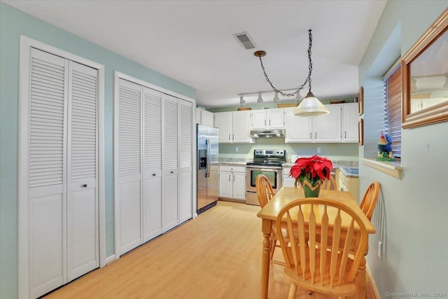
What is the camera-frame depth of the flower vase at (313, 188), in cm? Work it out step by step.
Opposite edges: (300, 182), (323, 182)
True size parallel to the image plane ≈ 20.7 cm
Size in the image = 323 - 300 = 23 px
Focal length ≈ 220 px
Depth = focal length · true size / size in the image = 220 · 20.7 / 23 = 198.0 cm
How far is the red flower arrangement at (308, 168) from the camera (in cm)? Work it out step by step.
Opposite edges: (290, 169), (332, 169)
True size parallel to the image plane ≈ 37.5 cm
Size in the image = 332 - 290 = 42 px
Depth = focal length · true size / size in the image = 220 · 37.5 / 42 = 196.4 cm
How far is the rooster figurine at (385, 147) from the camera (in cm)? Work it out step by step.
Opposite edges: (383, 131), (384, 160)
True size parallel to the image plane ≈ 27.2 cm
Size in the image = √((384 - 383)² + (160 - 131)²) = 29 px
Depth = focal length · true size / size in the image = 220 · 27.2 / 29 = 206.3 cm
